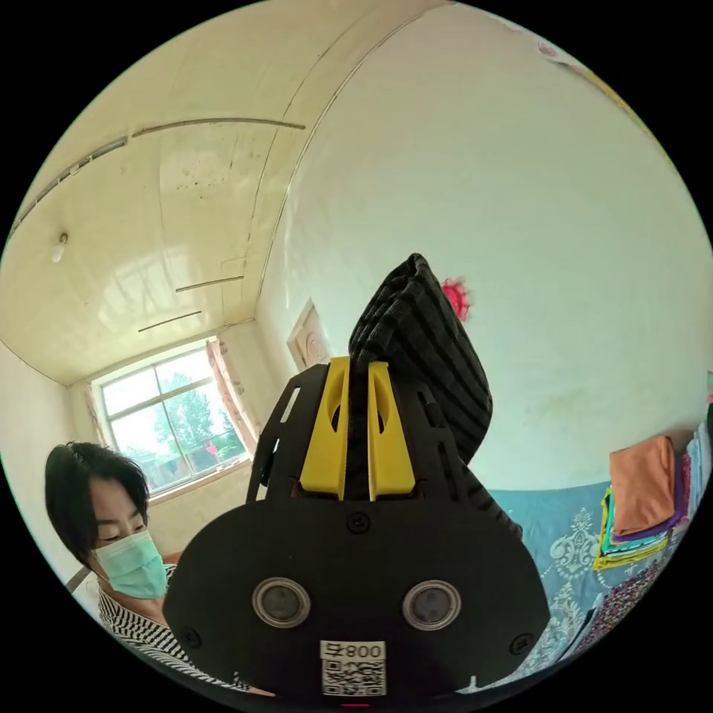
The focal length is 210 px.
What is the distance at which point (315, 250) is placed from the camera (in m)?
1.52

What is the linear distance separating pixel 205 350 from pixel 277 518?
4.18 m

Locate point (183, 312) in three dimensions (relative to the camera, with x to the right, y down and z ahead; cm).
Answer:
(-250.8, -73.8, 227.4)

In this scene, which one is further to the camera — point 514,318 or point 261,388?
point 261,388

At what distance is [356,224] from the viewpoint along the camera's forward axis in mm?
1135

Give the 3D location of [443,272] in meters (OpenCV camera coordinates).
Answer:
(0.396, -0.428, 0.875)

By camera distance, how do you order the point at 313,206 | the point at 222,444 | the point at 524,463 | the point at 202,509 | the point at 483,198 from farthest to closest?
the point at 222,444 → the point at 202,509 → the point at 313,206 → the point at 524,463 → the point at 483,198

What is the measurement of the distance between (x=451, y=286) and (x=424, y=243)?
0.817 feet

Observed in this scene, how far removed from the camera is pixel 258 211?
5.211ft

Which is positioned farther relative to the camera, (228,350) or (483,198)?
(228,350)

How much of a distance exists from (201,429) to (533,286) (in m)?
4.29

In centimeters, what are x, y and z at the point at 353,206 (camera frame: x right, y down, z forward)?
(-3.5, -98.8, 108.3)

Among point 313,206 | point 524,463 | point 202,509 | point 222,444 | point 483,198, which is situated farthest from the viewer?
point 222,444

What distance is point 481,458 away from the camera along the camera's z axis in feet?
3.38

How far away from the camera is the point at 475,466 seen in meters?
1.08

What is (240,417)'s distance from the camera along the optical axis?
3014 mm

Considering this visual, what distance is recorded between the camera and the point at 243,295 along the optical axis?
2727 mm

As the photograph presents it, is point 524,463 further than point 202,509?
No

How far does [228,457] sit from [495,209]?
13.652 ft

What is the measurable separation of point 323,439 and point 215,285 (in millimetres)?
3043

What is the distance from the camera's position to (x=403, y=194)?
836 mm

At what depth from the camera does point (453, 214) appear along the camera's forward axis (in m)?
0.72

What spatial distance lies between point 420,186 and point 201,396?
4024mm
